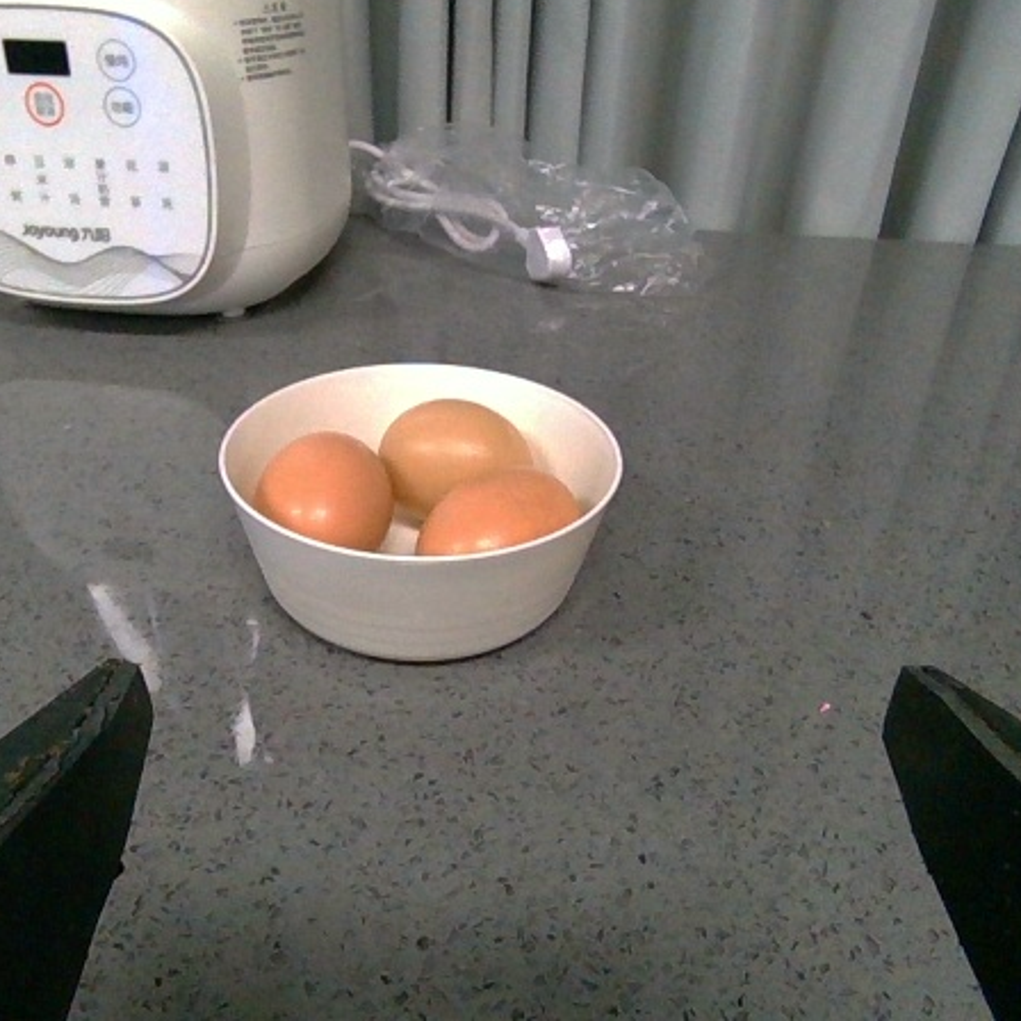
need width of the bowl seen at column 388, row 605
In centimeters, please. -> 9.7 cm
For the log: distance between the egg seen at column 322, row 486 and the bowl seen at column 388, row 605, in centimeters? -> 4.7 cm
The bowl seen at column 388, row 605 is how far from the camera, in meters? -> 0.236 m
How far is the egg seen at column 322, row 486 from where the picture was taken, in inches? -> 10.4 in
